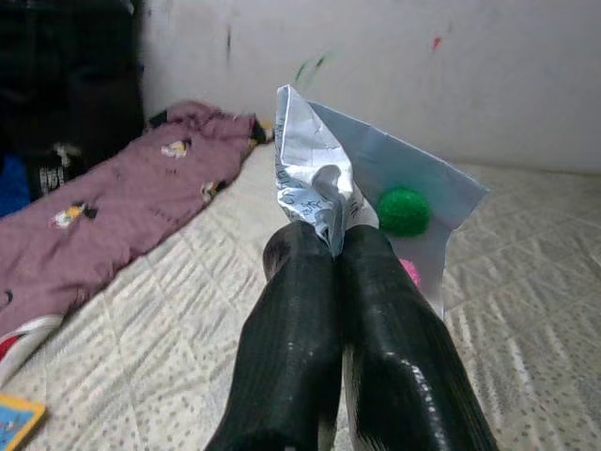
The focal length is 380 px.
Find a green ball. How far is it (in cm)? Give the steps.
Location: (405, 211)
Edges: (403, 187), (403, 237)
Size in the image = 237 - 187 = 50 px
Actual size ≈ 1.8 cm
Depth = focal length × actual size / size in the image = 380 × 1.8 / 50 = 13.7 cm
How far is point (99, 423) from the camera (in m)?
0.477
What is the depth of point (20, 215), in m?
0.904
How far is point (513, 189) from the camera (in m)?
1.127
